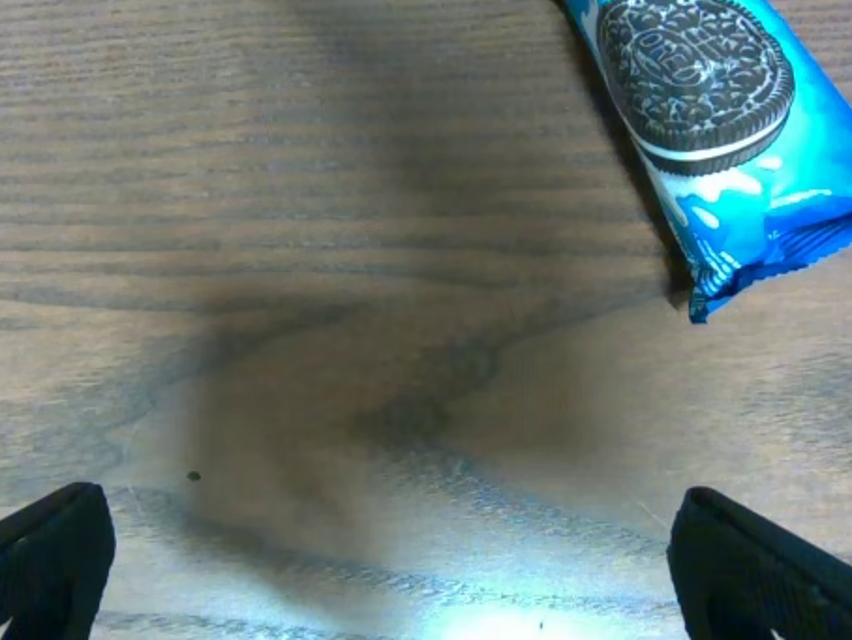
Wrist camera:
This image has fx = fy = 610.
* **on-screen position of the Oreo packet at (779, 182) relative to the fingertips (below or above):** above
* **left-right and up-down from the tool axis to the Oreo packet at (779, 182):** 8.4 centimeters right and 3.9 centimeters up
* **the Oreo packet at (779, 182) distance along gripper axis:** 5.5 centimeters
